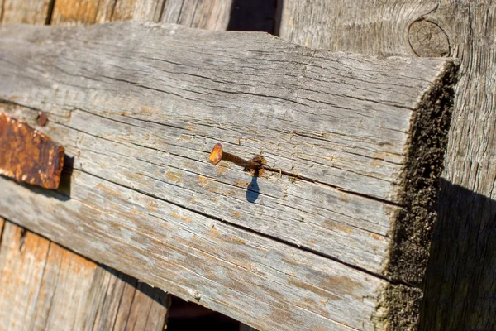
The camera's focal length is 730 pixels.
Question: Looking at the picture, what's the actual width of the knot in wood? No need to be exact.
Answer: 3 cm

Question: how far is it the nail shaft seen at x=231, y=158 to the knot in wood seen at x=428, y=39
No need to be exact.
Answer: 13 cm

